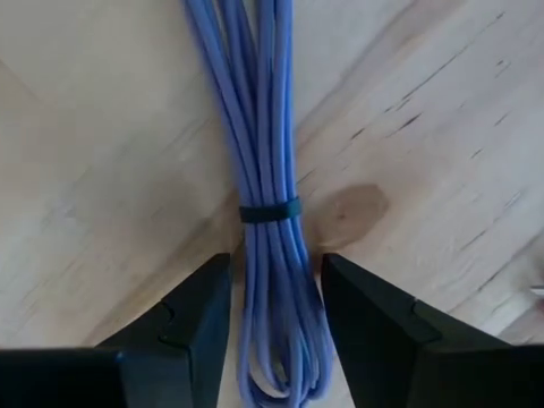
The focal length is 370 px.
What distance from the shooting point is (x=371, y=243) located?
114 mm

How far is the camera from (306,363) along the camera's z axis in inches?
4.40

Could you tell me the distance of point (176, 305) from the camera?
0.071 meters

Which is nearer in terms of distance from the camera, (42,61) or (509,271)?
(42,61)

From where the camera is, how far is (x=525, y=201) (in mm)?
119

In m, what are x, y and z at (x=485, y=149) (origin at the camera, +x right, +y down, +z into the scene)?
(0.064, -0.017, 0.115)

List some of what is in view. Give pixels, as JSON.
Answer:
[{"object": "dark band", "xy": [269, 212]}]

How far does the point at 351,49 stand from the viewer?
0.343 ft

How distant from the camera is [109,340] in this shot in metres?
0.059

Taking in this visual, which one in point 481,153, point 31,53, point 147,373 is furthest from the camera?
point 481,153

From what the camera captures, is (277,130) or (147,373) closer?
(147,373)

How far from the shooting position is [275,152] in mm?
100

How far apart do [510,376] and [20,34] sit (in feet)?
0.404

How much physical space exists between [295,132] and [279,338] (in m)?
0.062

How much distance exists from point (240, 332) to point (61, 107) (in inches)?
3.23

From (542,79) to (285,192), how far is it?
8.4 cm

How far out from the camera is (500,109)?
113 millimetres

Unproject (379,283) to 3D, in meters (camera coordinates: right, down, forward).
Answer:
(0.024, 0.018, 0.084)
